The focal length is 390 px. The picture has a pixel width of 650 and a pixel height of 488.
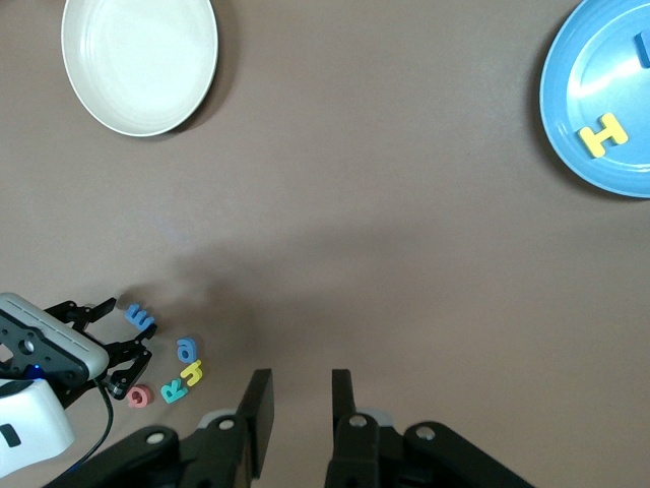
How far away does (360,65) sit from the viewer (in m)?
0.41

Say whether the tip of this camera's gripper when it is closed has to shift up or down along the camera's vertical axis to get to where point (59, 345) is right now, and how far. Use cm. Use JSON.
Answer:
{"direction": "down", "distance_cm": 2.9}

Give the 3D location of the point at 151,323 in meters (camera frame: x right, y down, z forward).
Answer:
(-0.234, 0.104, 0.522)

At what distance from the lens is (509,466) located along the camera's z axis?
0.45 m

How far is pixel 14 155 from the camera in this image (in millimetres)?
533

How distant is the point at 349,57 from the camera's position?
40.8 cm

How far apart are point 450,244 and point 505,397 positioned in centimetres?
18.3

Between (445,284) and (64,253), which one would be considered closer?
(445,284)

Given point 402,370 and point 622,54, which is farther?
point 402,370

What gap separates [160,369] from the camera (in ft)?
1.77

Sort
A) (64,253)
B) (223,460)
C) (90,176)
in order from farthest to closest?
(64,253) → (90,176) → (223,460)

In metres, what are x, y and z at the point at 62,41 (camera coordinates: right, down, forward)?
(-0.311, -0.240, 0.457)

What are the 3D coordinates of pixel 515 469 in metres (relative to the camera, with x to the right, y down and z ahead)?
(0.216, 0.257, 0.447)

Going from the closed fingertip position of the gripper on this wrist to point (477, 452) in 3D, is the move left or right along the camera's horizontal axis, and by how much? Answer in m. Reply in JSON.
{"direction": "right", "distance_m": 0.050}

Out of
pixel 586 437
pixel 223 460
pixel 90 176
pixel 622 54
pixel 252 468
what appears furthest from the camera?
pixel 90 176

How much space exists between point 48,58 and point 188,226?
0.28m

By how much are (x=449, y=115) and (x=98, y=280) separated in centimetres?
49.5

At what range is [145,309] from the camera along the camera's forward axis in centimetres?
52.8

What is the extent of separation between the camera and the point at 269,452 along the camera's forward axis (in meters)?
0.52

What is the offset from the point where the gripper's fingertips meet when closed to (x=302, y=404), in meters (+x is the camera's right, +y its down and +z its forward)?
(-0.021, 0.141, 0.334)

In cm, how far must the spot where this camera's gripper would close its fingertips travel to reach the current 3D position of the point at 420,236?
29.2

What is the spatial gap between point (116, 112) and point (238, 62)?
0.17 m

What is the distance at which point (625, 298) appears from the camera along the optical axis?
1.273 ft

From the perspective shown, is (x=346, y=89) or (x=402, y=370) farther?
(x=402, y=370)

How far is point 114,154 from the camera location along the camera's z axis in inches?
19.51

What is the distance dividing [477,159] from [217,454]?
0.38 m

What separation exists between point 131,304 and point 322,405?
0.29m
